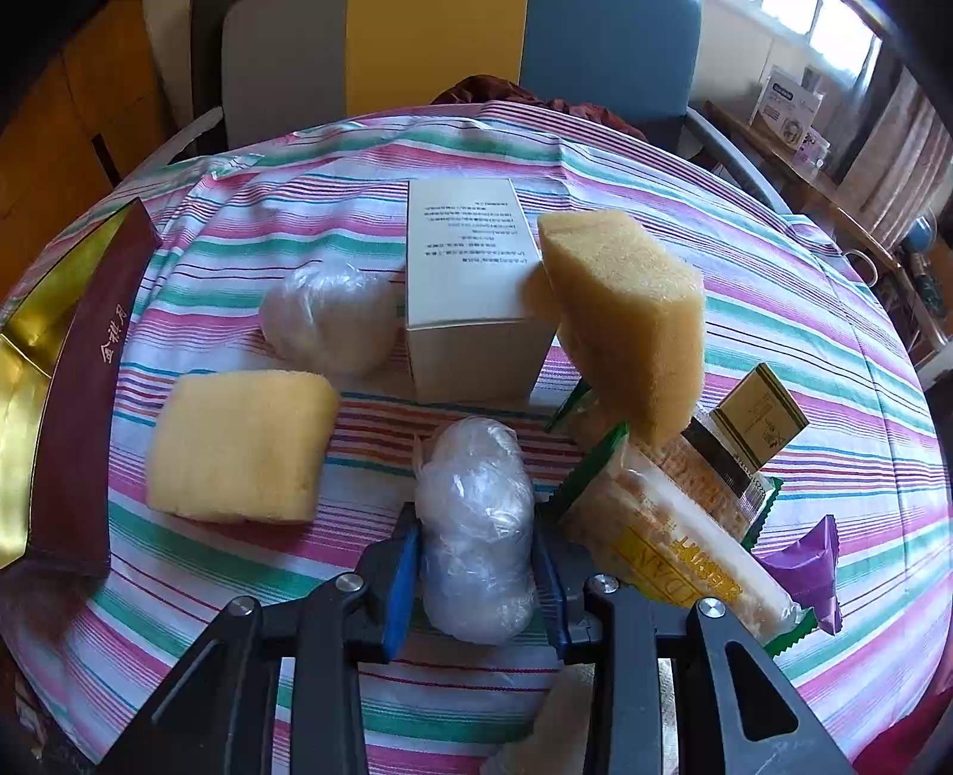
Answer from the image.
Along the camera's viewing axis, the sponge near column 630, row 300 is 3.4 inches out.
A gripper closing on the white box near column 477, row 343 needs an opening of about 1.6 inches.
